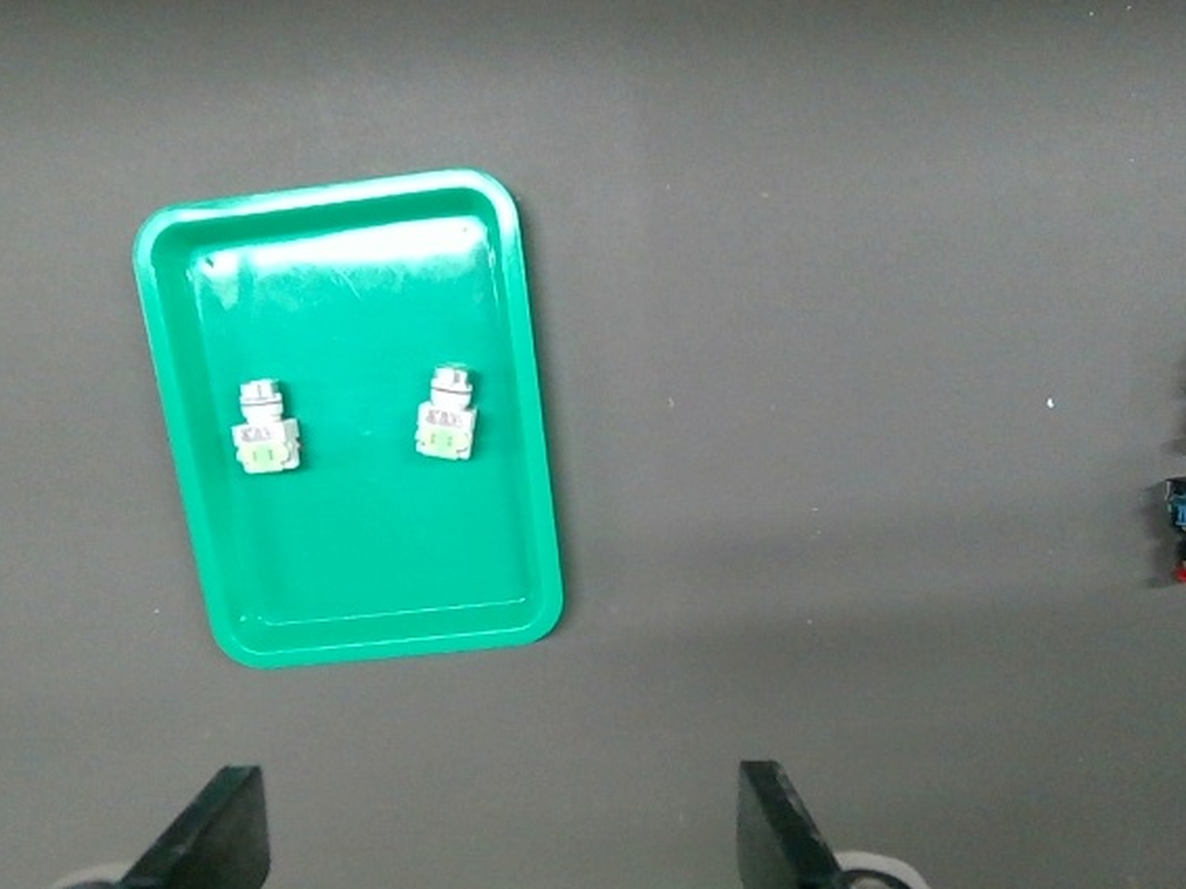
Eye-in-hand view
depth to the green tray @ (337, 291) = 0.571 m
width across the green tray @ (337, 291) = 0.260 m
